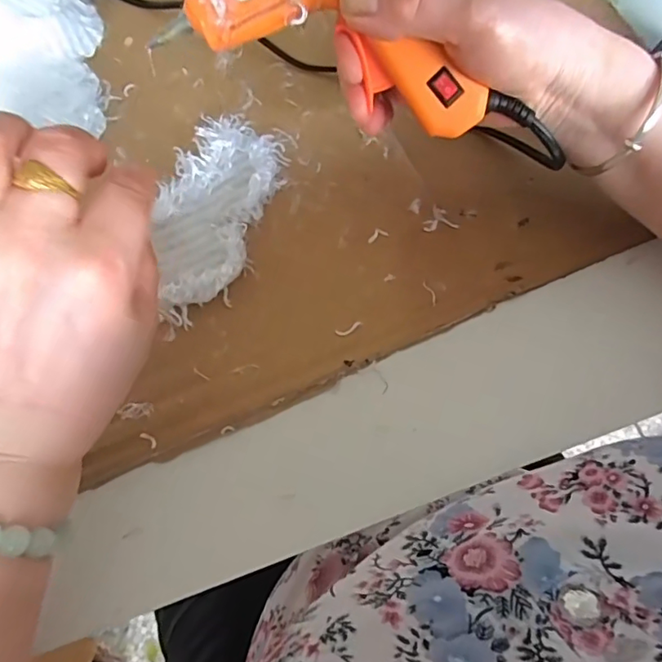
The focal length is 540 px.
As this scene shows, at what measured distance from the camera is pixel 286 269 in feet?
0.97

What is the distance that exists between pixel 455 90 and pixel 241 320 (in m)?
0.15

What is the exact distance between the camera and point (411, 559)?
0.22 m

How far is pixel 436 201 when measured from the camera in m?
0.32

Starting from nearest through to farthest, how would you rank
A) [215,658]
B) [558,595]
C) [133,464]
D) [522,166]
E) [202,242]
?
1. [558,595]
2. [133,464]
3. [202,242]
4. [522,166]
5. [215,658]

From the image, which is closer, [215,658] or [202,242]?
[202,242]

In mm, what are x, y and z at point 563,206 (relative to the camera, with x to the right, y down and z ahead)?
(138, -74, 323)

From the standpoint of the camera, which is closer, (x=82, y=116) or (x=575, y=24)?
(x=575, y=24)

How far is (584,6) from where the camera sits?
0.38m

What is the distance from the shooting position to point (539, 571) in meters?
0.20

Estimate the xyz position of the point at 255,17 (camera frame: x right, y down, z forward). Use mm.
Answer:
(-32, -136, 232)

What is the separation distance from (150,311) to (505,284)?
0.19 m

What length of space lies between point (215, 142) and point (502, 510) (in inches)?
9.63

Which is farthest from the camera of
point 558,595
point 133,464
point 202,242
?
point 202,242

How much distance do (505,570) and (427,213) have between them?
0.634ft

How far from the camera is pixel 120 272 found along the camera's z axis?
192mm

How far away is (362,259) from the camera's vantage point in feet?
0.99

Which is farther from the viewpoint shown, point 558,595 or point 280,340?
point 280,340

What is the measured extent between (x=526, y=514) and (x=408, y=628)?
0.07 m

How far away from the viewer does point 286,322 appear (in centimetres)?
28.9

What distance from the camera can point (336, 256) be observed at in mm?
301

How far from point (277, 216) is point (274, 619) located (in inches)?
9.32

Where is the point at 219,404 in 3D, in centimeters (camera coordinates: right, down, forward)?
(-5.6, 3.7, 27.4)
